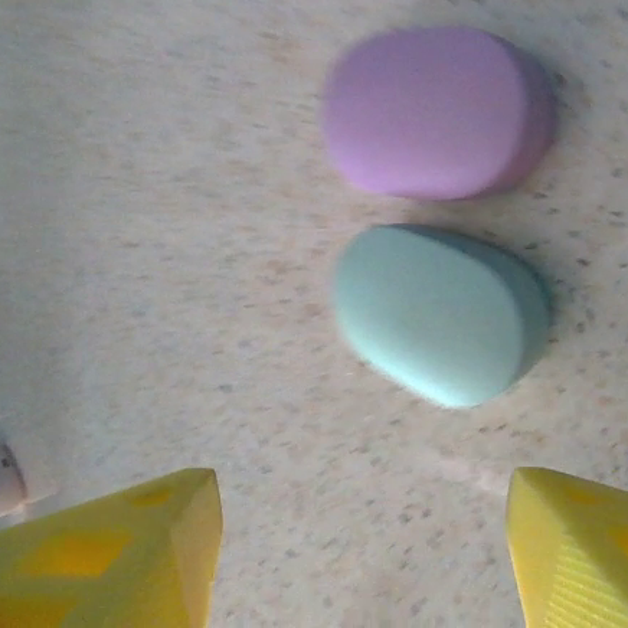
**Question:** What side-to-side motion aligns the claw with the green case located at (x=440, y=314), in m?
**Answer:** 0.019 metres to the right to line up with the green case located at (x=440, y=314).

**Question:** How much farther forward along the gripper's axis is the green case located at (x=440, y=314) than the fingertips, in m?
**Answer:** 0.054 metres from the fingertips.

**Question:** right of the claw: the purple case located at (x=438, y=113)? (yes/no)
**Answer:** yes

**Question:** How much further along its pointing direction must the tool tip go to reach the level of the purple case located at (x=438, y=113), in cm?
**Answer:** Something like 6.7 centimetres.

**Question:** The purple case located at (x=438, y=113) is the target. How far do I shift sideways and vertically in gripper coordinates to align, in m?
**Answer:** The sideways and vertical offset from the gripper's axis to the purple case located at (x=438, y=113) is 0.018 metres to the right and 0.051 metres up.

